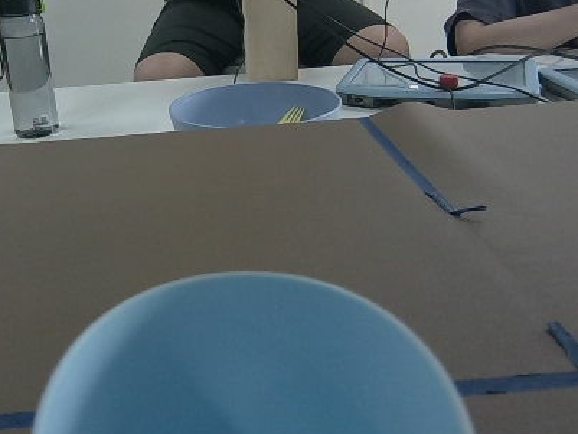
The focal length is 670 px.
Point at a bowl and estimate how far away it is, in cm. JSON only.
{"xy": [247, 104], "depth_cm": 84.5}
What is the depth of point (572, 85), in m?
0.98
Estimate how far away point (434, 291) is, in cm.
36.6
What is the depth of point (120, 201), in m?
0.52
